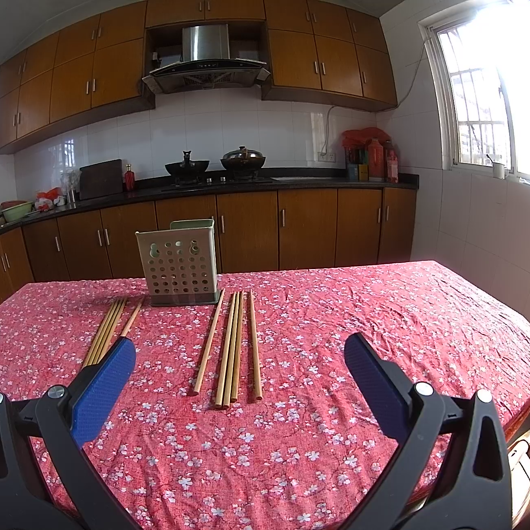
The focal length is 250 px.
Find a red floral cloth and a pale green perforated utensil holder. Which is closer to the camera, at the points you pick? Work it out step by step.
Red floral cloth: at (383, 326), depth ≈ 35.6 cm
Pale green perforated utensil holder: at (180, 265), depth ≈ 43.2 cm
Compare the depths: 35.6 < 43.2
Closer: red floral cloth
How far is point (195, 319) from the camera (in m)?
0.420
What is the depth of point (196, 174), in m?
1.658
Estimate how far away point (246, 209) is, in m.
1.559
